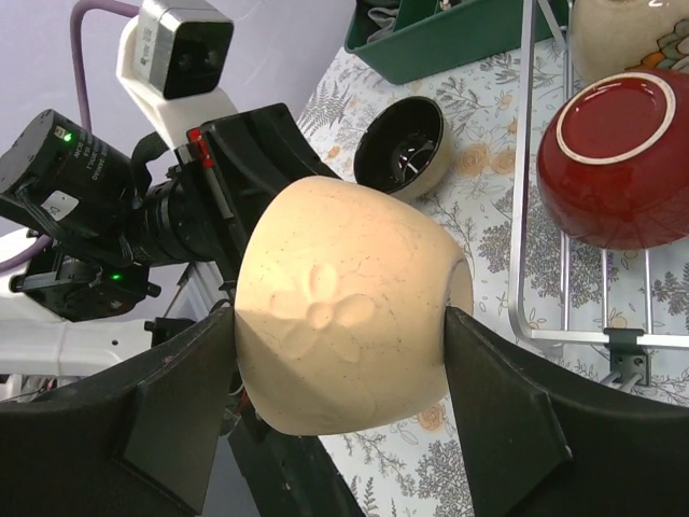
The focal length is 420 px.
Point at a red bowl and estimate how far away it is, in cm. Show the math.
Pixel: (614, 153)
Edge pixels: (613, 75), (613, 248)
Size in the image = 248 − 75 = 173 px
Real size ≈ 10.4 cm
Distance = focal length × real size / size in the image = 420 × 10.4 / 173 = 25.2 cm
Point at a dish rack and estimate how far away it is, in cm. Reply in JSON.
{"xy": [628, 345], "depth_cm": 23.4}
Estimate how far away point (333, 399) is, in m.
0.14
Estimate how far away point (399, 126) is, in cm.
46.8
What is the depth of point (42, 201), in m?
0.23
